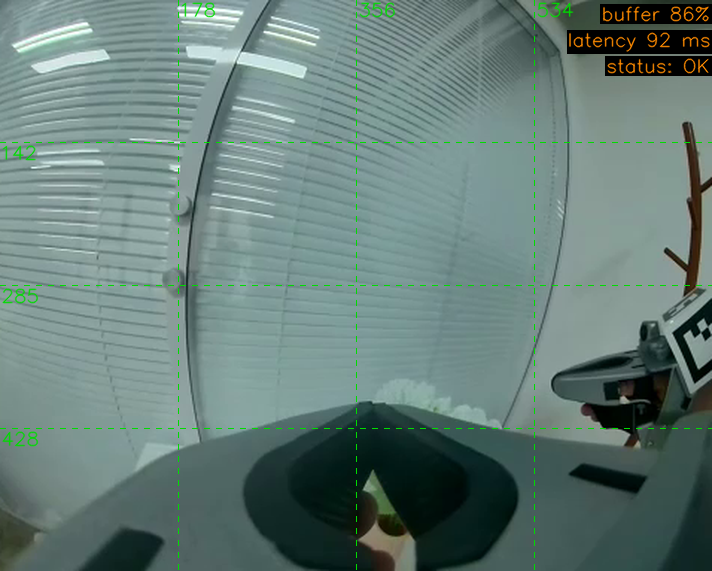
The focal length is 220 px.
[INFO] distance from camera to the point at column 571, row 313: 62.6 cm
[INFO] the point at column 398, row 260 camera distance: 44.8 cm
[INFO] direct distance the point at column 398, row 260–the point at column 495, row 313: 38.7 cm
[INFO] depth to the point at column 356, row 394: 46.8 cm
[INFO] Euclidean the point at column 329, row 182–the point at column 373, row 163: 9.4 cm
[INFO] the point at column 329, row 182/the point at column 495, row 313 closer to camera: The point at column 329, row 182
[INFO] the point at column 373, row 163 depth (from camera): 39.5 cm
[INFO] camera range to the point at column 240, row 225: 34.0 cm
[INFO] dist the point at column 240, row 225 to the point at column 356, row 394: 40.8 cm
